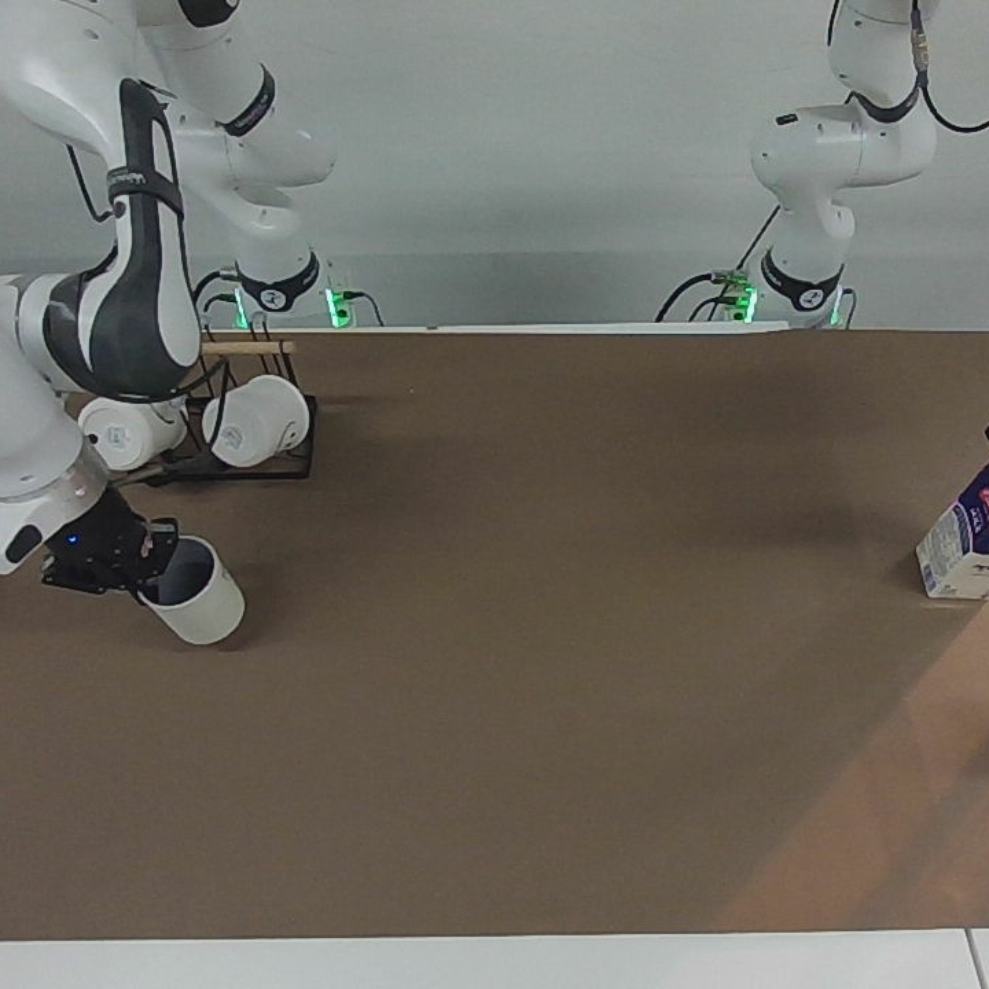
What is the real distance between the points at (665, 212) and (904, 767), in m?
1.32
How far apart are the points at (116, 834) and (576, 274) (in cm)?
149.1
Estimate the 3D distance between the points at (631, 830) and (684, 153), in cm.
136.0
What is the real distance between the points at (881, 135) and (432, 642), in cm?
86.5
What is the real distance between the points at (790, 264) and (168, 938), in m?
1.16
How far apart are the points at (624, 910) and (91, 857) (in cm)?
51.4
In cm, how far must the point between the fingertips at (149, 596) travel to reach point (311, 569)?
19.0
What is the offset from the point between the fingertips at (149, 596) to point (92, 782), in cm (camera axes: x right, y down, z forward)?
-5.5, 18.8, -0.6
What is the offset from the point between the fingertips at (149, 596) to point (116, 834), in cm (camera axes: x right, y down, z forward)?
-1.6, 22.9, -3.5
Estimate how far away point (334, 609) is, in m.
0.98
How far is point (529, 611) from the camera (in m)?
0.98
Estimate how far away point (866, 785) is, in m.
0.87
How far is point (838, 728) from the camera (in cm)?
90.4
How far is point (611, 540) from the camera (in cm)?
104.1
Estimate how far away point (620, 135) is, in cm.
167.6
